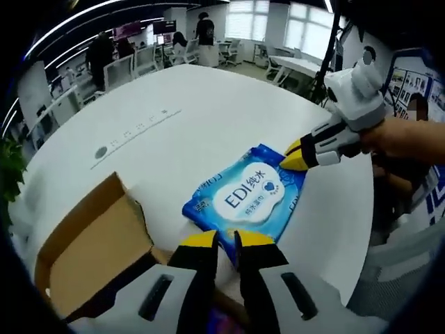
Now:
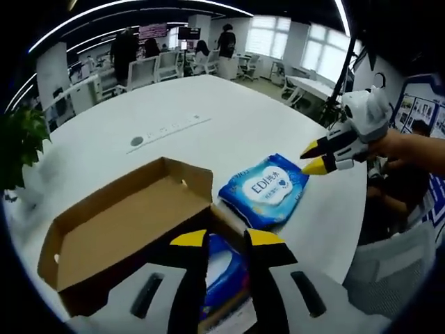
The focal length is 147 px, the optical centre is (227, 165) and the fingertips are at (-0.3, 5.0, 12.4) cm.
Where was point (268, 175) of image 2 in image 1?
[250, 177]
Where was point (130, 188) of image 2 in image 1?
[92, 212]
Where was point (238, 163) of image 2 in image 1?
[212, 163]
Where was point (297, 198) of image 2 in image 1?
[292, 207]
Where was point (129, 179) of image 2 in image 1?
[87, 204]
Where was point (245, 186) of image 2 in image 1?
[216, 198]
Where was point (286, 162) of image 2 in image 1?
[274, 154]
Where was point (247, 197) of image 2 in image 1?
[220, 216]
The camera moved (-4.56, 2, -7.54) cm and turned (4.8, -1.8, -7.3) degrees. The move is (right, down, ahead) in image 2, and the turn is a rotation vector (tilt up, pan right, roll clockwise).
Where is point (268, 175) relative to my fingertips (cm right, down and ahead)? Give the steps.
In image 1: (250, 177)
Lens distortion: small
Without the rotation = (250, 177) rotated by (-4.8, 1.8, 7.3) degrees = (252, 193)
Disparity in y = 193 - 175 = 18 px
Pixels from centre = 193 - 165 = 28 px
Depth = (focal length · move down - pixels from centre · move ahead) / disparity = (147 · 2 - 28 · (-7.54)) / 18 = (294 - (-211.12)) / 18 = 505.12 / 18 = 28.1 cm
Right of the camera ≈ 8.1 cm
Down from the camera ≈ 1.9 cm
From the fingertips = (right, down, depth) - fingertips = (8.1, 1.9, 28.1) - (-0.3, 5.0, 12.4) = (8.4, -3.1, 15.7) cm
Between the fingers? no
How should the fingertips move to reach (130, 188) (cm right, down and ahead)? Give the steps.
In image 1: (92, 212)
Lens distortion: too large to triangulate
Depth by eye ≈ 22.6 cm
Right of the camera ≈ -17.9 cm
Down from the camera ≈ 4.3 cm
From the fingertips = (right, down, depth) - fingertips = (-17.9, 4.3, 22.6) - (-0.3, 5.0, 12.4) = (-17.6, -0.7, 10.2) cm
Between the fingers? no
